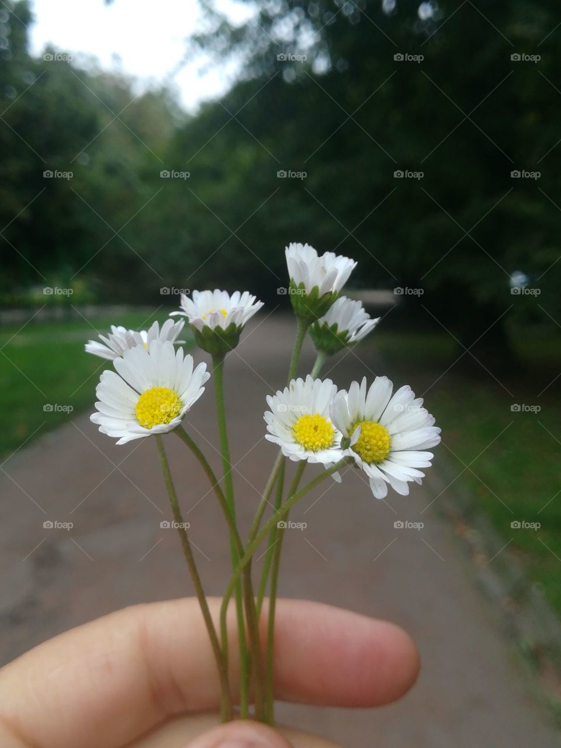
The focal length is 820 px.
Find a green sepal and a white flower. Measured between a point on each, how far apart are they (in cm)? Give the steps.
Green sepal: pixel (217, 339), depth: about 14.8 cm
White flower: pixel (386, 433), depth: about 14.2 cm
Offset across the image: about 3.4 cm
Depth offset = 14.8 - 14.2 = 0.6 cm
Distance = sqrt(offset across the image^2 + depth offset^2) = sqrt(3.4^2 + 0.6^2) = 3.5 cm
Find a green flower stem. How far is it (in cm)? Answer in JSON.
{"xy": [275, 566], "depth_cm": 15.9}
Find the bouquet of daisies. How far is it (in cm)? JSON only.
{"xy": [287, 419], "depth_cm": 14.2}
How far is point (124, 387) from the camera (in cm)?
14.5
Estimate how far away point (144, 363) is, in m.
0.146
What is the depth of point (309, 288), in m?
0.149
